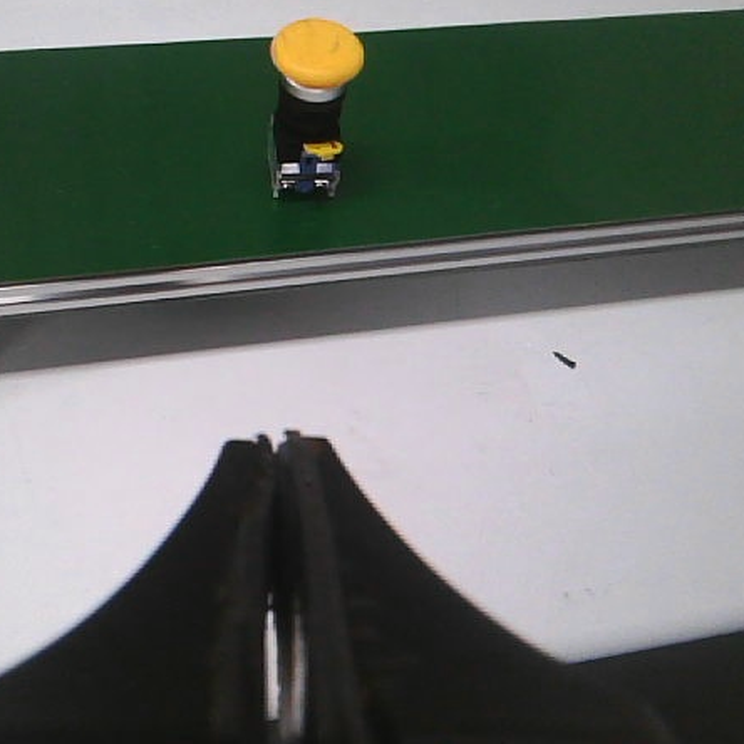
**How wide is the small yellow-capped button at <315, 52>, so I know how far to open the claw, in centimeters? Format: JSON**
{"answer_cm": 3.6}

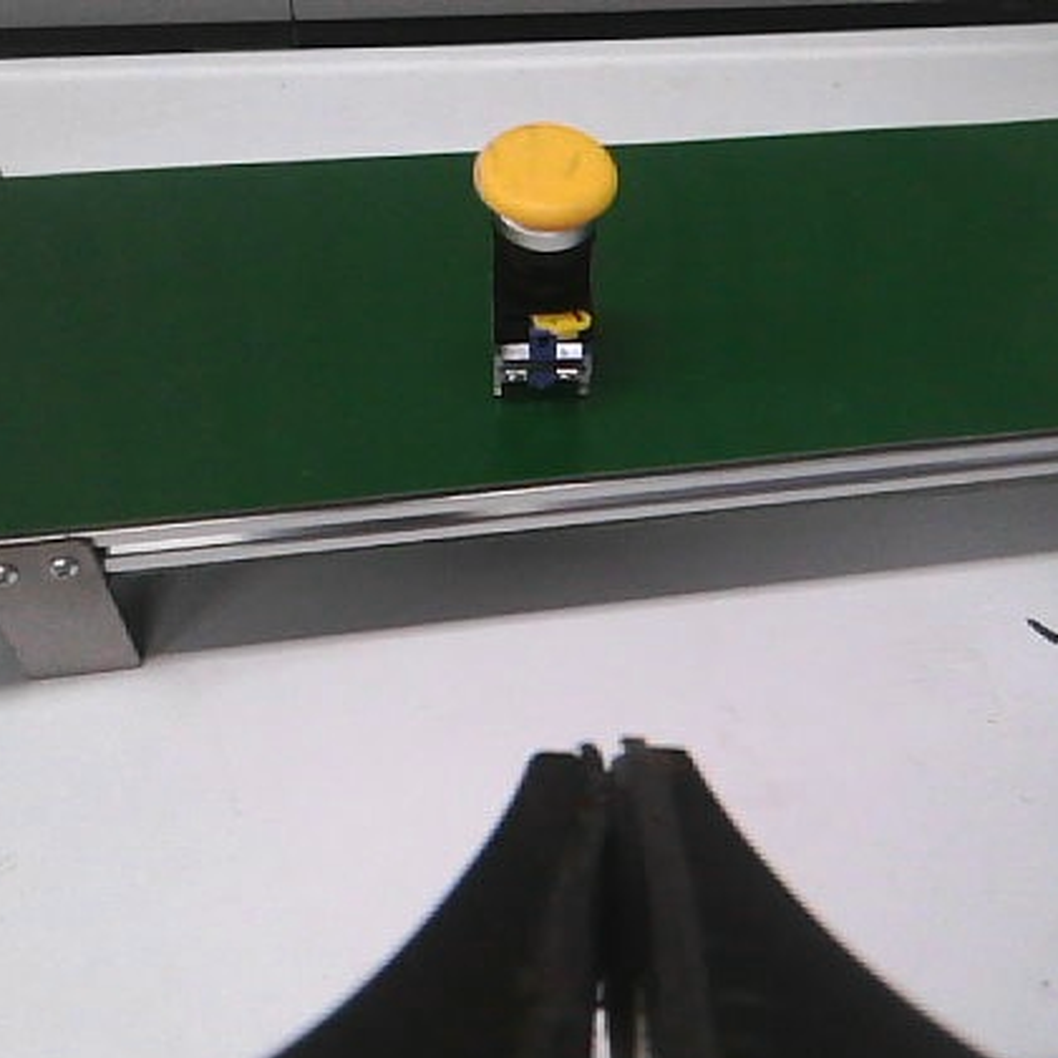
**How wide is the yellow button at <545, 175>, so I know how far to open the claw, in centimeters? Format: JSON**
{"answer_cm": 3.7}

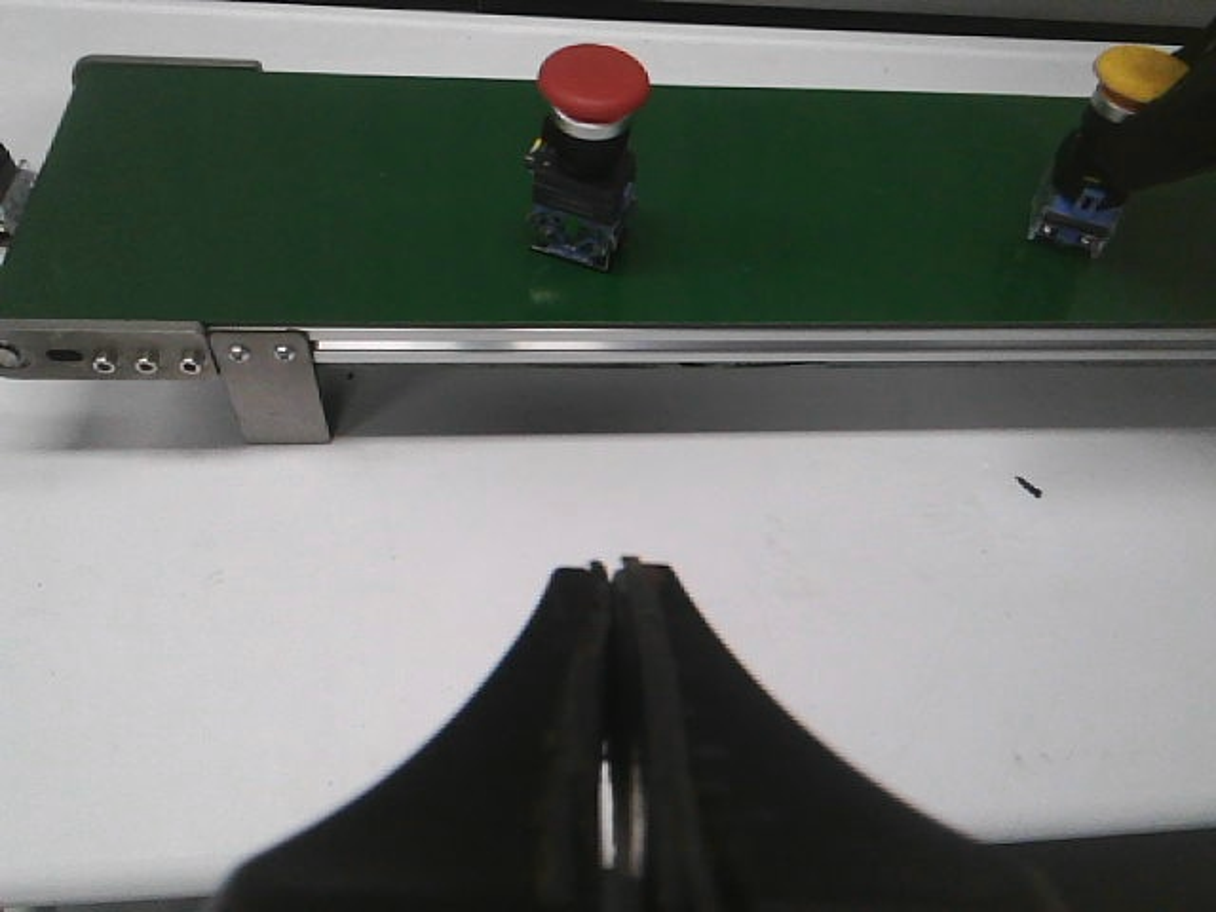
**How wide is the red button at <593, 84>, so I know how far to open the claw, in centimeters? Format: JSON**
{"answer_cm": 3.6}

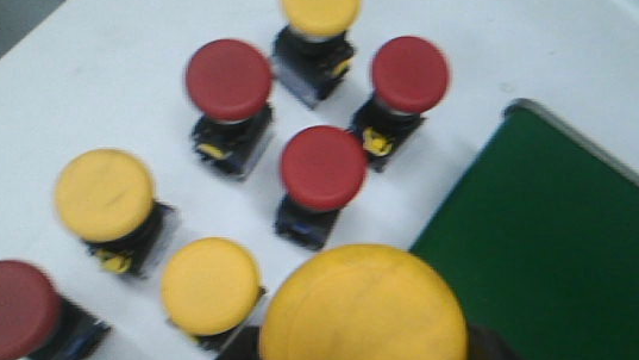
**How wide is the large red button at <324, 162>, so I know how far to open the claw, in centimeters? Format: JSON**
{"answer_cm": 3.6}

